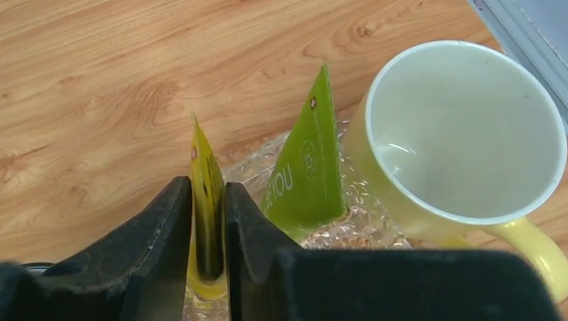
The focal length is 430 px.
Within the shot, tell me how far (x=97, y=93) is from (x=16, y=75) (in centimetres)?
6.2

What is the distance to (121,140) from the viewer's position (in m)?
0.279

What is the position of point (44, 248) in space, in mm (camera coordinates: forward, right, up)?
(254, -149, -55)

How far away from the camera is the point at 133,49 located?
299 millimetres

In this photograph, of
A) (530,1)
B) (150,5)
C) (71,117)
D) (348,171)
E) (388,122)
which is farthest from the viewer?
(530,1)

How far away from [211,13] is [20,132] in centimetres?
16.1

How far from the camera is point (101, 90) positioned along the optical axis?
0.944 ft

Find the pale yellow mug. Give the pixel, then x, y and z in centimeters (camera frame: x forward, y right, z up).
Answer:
(461, 133), at (23.8, 9.1, 1.5)

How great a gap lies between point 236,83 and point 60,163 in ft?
0.428

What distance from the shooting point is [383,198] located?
0.615 ft

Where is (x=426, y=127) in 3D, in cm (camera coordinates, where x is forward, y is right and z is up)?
(25.4, 7.8, 1.9)

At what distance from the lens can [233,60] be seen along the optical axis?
11.96 inches

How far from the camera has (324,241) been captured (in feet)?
0.623

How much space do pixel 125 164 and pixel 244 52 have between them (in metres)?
0.115

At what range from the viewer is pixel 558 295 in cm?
18.1

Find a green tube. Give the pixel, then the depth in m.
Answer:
[306, 162], 0.138 m

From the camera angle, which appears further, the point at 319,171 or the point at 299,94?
the point at 299,94

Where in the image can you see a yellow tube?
(204, 160)

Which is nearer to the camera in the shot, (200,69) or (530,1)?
(200,69)

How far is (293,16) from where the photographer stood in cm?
31.9
